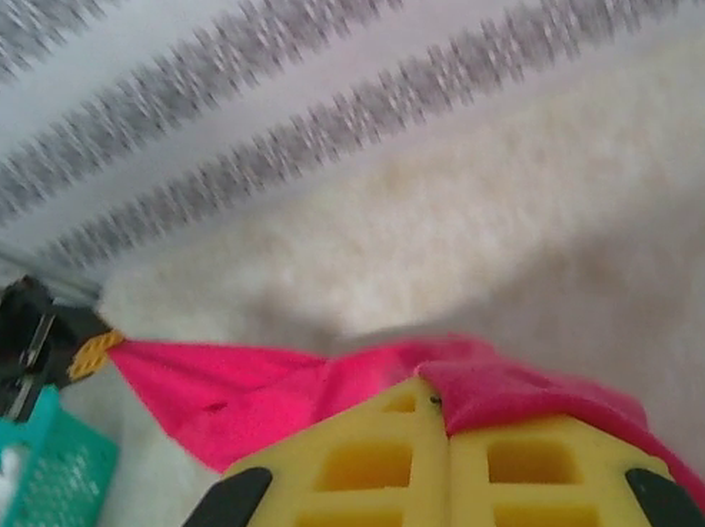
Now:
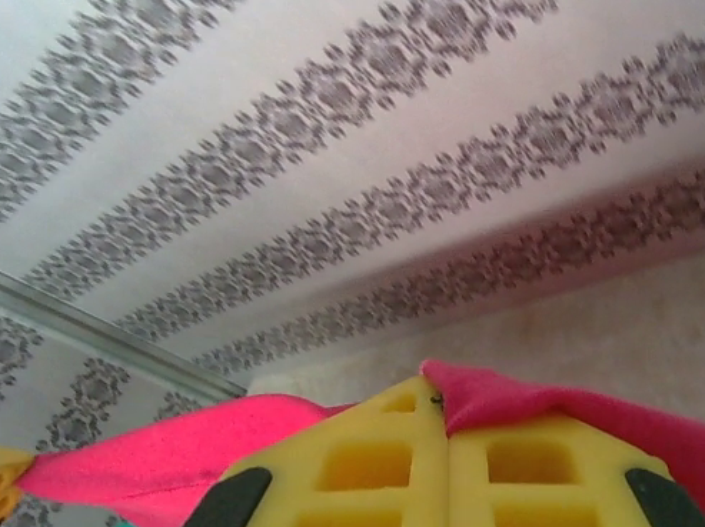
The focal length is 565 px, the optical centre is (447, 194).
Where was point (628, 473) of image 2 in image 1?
on the gripper
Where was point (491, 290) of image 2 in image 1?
[357, 147]
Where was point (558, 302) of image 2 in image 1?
[422, 154]
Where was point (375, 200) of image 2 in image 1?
[231, 34]
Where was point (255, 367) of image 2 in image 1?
[113, 258]
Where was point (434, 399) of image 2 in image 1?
on the gripper
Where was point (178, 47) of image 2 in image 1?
out of view
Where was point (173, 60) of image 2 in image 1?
out of view
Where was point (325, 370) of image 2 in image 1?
[190, 252]
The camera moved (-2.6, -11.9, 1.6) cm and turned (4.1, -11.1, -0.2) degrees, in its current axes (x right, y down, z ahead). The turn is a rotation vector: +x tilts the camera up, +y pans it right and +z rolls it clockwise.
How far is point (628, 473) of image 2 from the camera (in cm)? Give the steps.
Match in image 1: it moves with the camera, so can't triangulate
Depth by eye: about 6.2 cm
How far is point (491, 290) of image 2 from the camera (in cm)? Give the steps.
Match in image 1: (357, 147)
Lens distortion: small
With the camera's turn undone = (357, 147) rotated by (-4.1, 11.1, 0.2) degrees = (467, 188)
Disparity in y = 188 - 290 = -102 px
Pixels from centre = 188 - 194 = -6 px
Depth = (focal length * move down - pixels from centre * move ahead) / disparity = (565 * (-11.9) - (-6) * 1.6) / (-102) = (-6723.5 - (-9.6)) / (-102) = -6713.9 / (-102) = 65.8 cm
